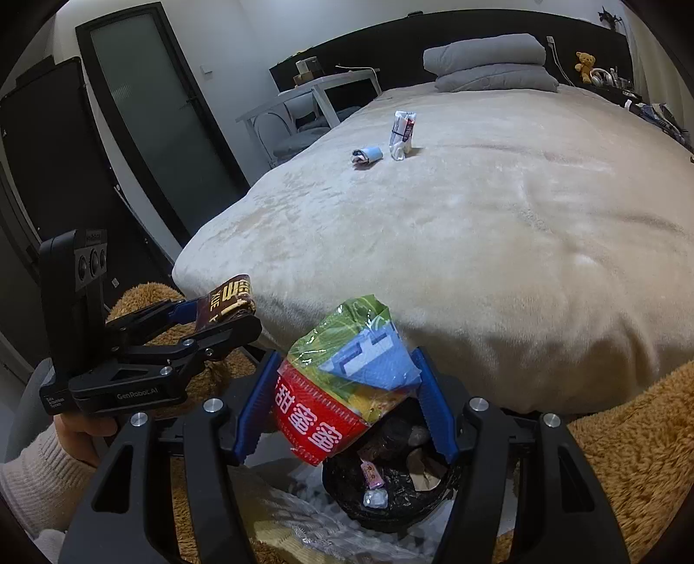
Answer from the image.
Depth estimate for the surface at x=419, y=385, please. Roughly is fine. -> 99 millimeters or so.
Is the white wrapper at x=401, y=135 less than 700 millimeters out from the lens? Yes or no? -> yes
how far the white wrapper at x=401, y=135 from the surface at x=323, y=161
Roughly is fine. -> Just about 188 millimeters.
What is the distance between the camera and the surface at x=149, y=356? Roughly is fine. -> The surface at x=149, y=356 sits about 117 millimeters away.
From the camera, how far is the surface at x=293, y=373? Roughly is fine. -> The surface at x=293, y=373 sits about 99 millimeters away.
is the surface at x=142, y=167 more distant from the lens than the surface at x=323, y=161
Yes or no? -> yes
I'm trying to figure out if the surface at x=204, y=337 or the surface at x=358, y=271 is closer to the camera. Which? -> The surface at x=204, y=337.
